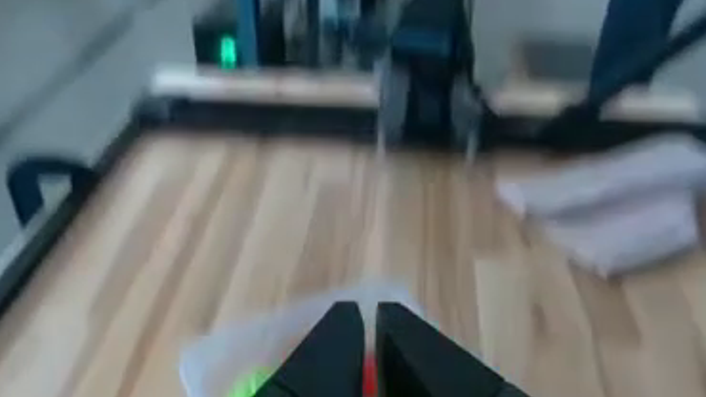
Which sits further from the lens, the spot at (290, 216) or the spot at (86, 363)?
The spot at (290, 216) is further.

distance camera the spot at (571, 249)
Approximately 60.4 cm.

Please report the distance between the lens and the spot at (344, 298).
It's about 54.8 cm away.

